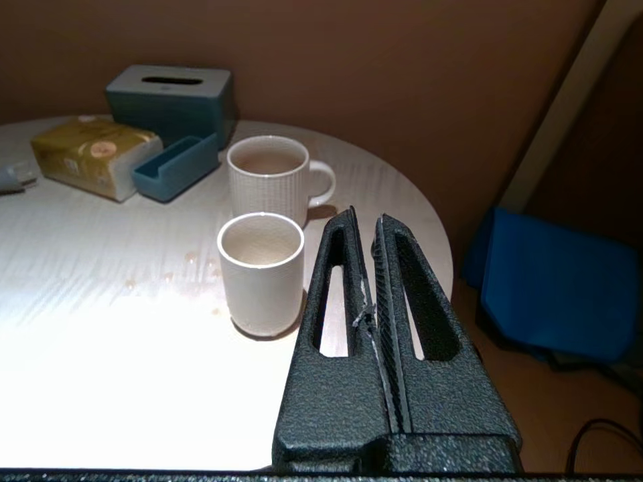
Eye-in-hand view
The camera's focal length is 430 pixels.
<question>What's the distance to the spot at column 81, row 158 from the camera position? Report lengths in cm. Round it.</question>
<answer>55cm</answer>
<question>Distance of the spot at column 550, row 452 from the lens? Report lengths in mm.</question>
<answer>652mm</answer>
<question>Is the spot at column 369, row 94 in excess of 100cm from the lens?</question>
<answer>no</answer>
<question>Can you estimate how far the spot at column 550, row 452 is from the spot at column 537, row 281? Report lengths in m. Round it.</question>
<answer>0.29m</answer>
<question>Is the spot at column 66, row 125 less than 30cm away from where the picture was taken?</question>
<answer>no</answer>
